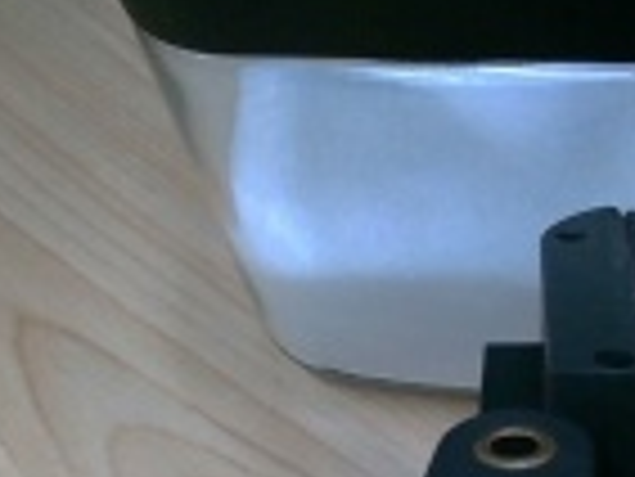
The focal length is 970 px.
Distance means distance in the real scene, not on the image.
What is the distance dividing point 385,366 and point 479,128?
5.1 cm

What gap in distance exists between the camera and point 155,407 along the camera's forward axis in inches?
6.26

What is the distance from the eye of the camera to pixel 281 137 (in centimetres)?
11.3

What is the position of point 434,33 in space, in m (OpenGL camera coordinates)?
(0.011, 0.020, -0.093)

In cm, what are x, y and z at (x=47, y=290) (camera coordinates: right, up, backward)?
(-4.5, -0.9, -18.0)

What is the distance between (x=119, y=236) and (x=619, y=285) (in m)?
0.116

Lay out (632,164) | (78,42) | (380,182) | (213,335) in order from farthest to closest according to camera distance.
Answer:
(78,42) > (213,335) > (380,182) > (632,164)

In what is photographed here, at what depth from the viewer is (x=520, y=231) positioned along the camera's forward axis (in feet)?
0.369

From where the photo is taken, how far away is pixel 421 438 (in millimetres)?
145

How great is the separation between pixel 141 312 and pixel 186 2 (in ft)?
0.277

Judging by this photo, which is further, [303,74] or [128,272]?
[128,272]

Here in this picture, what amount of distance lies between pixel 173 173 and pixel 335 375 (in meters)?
0.059

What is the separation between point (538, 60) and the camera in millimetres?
92

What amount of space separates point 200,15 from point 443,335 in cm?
5.5

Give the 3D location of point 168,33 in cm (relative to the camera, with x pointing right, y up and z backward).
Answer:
(-1.4, 2.0, -10.3)

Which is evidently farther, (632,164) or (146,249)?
(146,249)

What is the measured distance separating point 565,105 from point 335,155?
0.028 m

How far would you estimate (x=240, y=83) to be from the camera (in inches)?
4.18

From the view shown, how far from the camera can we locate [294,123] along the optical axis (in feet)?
0.363

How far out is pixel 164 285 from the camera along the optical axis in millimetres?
176

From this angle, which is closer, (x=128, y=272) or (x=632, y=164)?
(x=632, y=164)

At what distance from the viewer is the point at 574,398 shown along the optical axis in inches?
3.00

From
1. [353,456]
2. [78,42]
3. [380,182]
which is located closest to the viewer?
[380,182]
